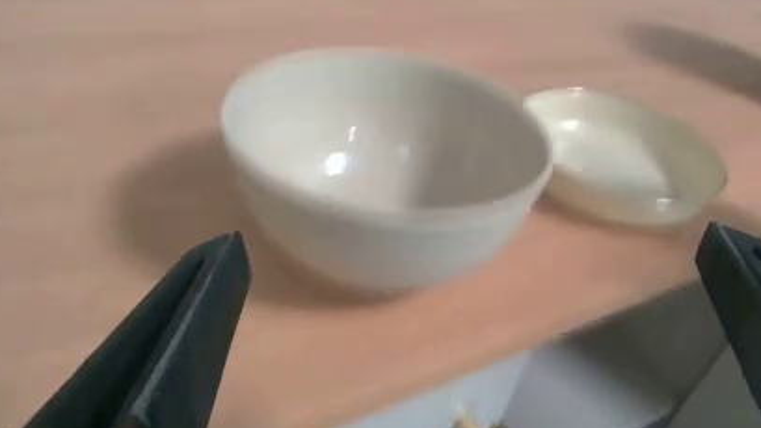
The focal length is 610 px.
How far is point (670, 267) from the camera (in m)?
0.340
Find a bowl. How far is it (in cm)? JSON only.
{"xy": [387, 160], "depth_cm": 32.8}
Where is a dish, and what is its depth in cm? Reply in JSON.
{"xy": [629, 153], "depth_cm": 44.2}
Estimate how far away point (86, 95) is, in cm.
36.3
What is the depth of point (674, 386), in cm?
73.3
